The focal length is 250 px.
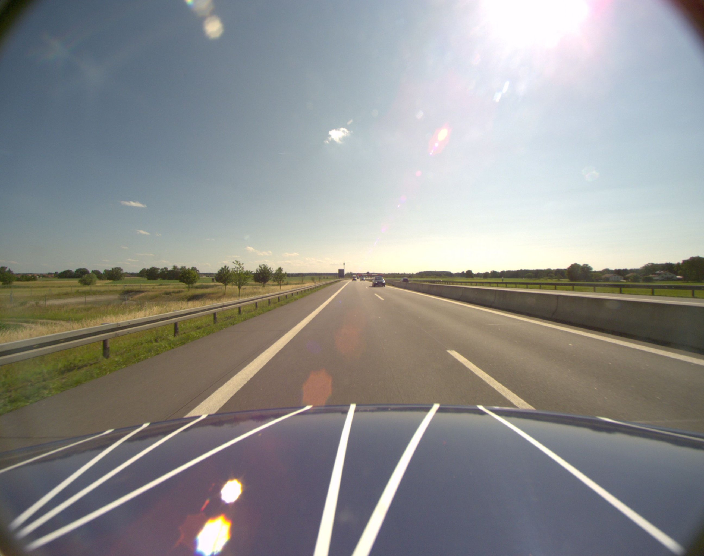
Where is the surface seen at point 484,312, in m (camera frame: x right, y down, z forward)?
(5.62, 1.37, 10.56)

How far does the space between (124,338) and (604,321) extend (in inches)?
446

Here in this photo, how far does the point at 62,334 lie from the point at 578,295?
1181 inches

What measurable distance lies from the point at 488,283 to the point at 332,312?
3255 cm

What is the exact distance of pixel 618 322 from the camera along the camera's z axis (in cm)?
602

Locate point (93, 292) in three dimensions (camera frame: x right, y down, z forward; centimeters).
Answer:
(-6301, 282, 5992)

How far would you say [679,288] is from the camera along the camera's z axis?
49.5ft

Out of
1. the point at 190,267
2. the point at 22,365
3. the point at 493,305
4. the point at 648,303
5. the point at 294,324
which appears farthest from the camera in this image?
the point at 190,267

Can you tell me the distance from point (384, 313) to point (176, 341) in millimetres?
7558

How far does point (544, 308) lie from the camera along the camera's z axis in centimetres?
846

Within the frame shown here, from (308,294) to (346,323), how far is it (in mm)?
15711

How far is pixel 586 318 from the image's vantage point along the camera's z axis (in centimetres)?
689

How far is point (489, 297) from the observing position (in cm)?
1190

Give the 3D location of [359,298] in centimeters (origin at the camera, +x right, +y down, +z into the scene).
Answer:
(49, 138, 1908)

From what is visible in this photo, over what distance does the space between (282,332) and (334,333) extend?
1702 mm

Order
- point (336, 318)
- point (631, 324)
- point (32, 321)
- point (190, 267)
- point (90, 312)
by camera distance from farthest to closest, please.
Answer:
1. point (190, 267)
2. point (90, 312)
3. point (32, 321)
4. point (336, 318)
5. point (631, 324)

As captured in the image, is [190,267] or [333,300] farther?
[190,267]

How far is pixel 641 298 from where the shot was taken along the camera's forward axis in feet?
51.2

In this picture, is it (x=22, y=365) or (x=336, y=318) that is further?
(x=336, y=318)

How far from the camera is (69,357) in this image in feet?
13.7

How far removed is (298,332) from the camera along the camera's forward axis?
790 centimetres

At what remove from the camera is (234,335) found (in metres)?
7.59
